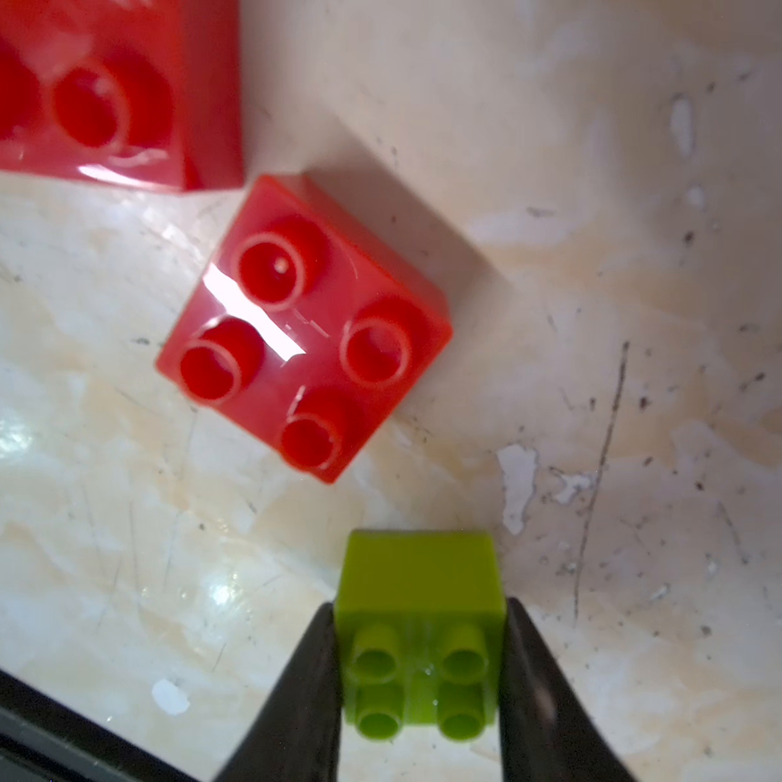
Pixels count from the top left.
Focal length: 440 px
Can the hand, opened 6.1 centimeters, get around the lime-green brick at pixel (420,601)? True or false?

True

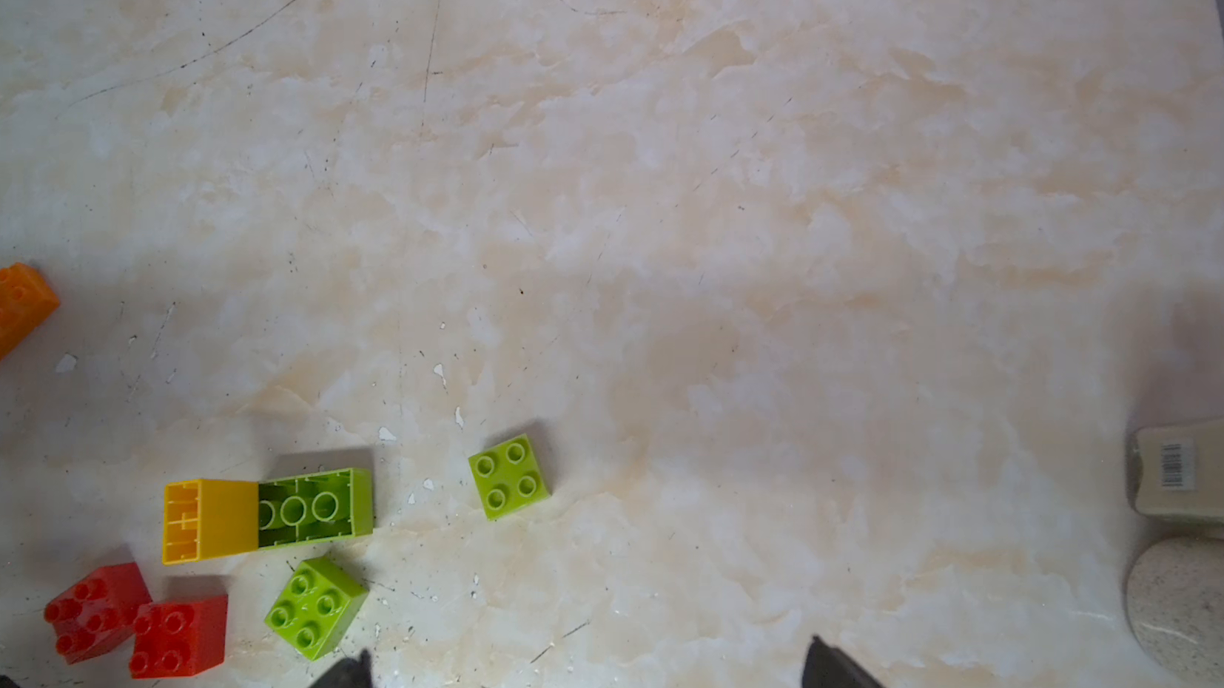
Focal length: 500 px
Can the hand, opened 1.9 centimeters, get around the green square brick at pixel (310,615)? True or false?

False

